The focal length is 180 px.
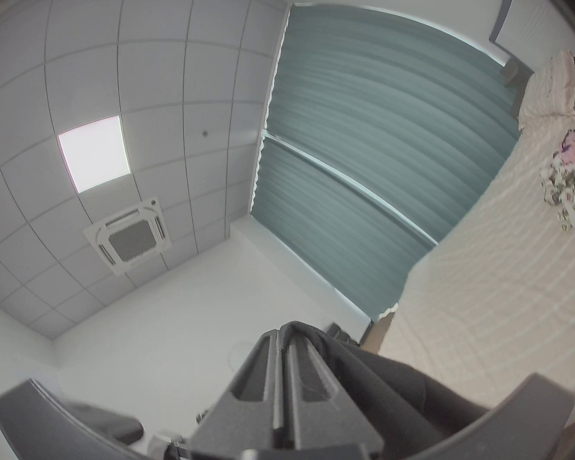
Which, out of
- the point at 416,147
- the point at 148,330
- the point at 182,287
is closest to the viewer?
the point at 416,147

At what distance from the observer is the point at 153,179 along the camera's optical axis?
5.566 ft

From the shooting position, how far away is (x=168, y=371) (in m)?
1.689

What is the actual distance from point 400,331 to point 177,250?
9.880ft

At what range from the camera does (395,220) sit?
182.1cm

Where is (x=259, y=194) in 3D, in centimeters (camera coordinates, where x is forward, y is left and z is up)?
(316.5, 49.9, 62.0)

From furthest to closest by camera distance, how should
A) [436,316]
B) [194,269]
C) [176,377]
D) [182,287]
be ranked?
[194,269], [182,287], [176,377], [436,316]

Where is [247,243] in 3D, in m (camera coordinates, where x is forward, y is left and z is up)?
(3.138, 0.695, -0.240)

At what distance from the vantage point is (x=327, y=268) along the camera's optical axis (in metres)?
2.799

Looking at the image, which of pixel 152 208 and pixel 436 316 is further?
pixel 152 208

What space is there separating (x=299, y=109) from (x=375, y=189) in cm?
131.0

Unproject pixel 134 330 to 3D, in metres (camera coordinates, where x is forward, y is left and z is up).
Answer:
(1.869, 2.190, -1.442)

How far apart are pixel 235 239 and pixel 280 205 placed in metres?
1.120

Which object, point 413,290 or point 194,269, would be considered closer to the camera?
point 413,290

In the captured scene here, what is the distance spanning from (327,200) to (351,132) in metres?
0.868

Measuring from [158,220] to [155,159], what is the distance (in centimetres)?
83.0

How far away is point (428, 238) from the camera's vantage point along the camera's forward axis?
162.2cm

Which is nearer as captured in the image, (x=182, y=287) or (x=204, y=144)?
(x=204, y=144)

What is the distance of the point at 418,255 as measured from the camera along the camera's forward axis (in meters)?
1.766

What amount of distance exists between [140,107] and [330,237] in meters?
2.648

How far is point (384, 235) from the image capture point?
197.6 cm

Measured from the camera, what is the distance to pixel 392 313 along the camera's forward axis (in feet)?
7.312

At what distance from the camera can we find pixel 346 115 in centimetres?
169.4
